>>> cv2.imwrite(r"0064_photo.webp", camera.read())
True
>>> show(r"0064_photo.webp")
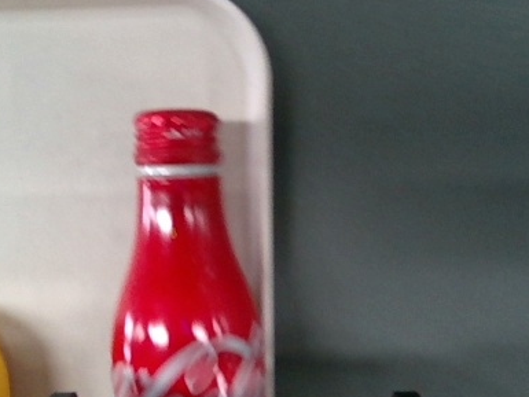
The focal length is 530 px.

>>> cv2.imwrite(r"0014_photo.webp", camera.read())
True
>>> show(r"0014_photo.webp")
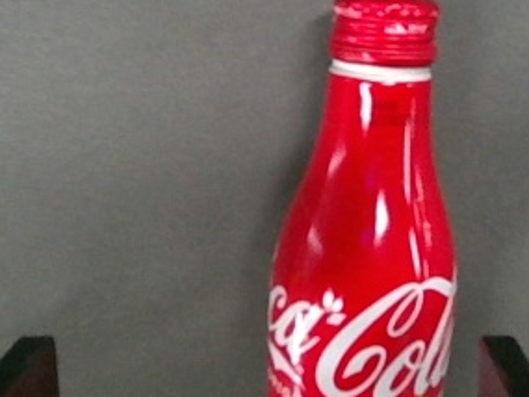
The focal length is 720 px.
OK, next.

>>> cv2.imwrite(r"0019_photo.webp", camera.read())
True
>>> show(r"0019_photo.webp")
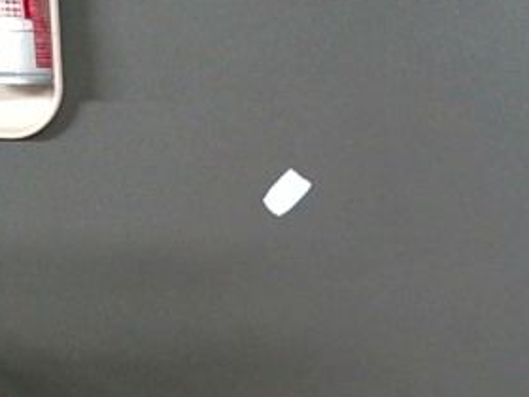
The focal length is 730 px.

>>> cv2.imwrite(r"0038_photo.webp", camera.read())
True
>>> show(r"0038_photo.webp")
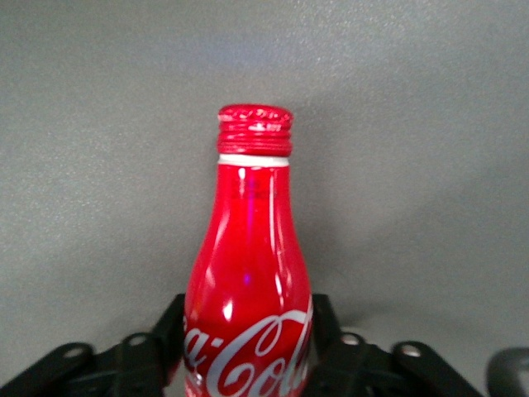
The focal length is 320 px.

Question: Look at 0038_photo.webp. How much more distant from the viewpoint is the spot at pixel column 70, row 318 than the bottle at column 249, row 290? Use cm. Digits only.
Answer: 5.4

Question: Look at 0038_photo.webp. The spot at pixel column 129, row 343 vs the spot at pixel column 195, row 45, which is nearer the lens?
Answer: spot at pixel column 129, row 343

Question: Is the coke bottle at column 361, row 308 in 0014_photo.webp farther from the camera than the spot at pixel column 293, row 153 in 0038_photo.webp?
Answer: Yes.

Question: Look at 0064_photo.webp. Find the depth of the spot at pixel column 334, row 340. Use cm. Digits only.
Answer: 20.5

